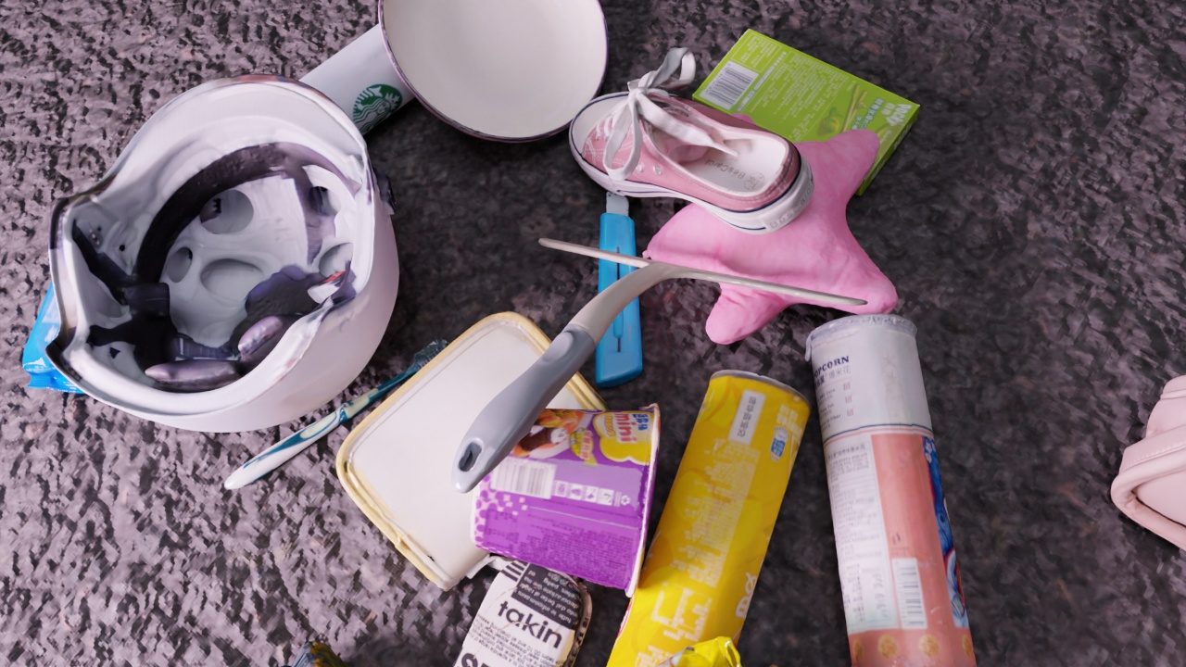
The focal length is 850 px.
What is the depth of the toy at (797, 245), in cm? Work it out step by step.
Opposite edges: (873, 132), (712, 341)
Physical size across the view ≈ 19.1 cm
Size in the image = sqrt((873 - 712)^2 + (341 - 132)^2) = 264 px
Distance from the camera = focal length * physical size / size in the image = 850 * 19.1 / 264 = 61.5 cm
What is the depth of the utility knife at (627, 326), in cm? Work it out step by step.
Opposite edges: (618, 195), (618, 385)
Physical size across the view ≈ 14.3 cm
Size in the image = 385 - 195 = 190 px
Distance from the camera = focal length * physical size / size in the image = 850 * 14.3 / 190 = 64.0 cm
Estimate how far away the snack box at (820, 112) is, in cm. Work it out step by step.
Opposite edges: (725, 54), (894, 151)
Physical size across the view ≈ 15.5 cm
Size in the image = sqrt((894 - 725)^2 + (151 - 54)^2) = 195 px
Distance from the camera = focal length * physical size / size in the image = 850 * 15.5 / 195 = 67.6 cm
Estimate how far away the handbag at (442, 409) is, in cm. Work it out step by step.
Opposite edges: (394, 546), (581, 375)
Physical size across the view ≈ 17.1 cm
Size in the image = sqrt((581 - 394)^2 + (546 - 375)^2) = 253 px
Distance from the camera = focal length * physical size / size in the image = 850 * 17.1 / 253 = 57.5 cm
